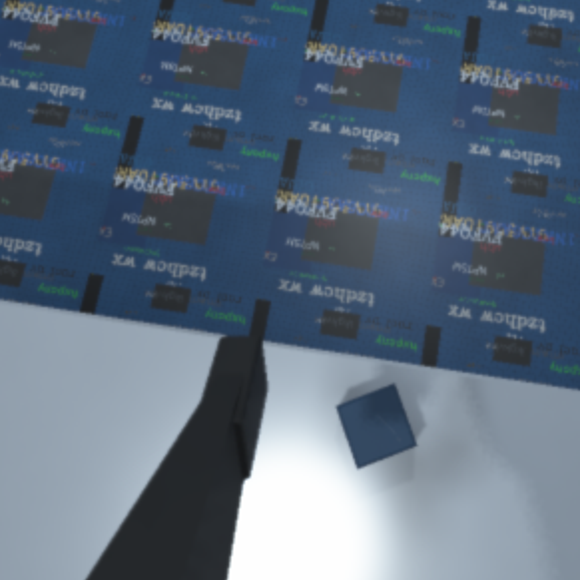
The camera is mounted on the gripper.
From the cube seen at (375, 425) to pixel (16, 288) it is 0.877 metres.
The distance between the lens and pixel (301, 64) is 1.088 metres.
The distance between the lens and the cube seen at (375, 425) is 0.338 metres.
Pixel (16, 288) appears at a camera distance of 1.100 metres.
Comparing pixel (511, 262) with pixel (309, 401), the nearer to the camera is pixel (309, 401).
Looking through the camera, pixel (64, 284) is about 1.092 metres away.
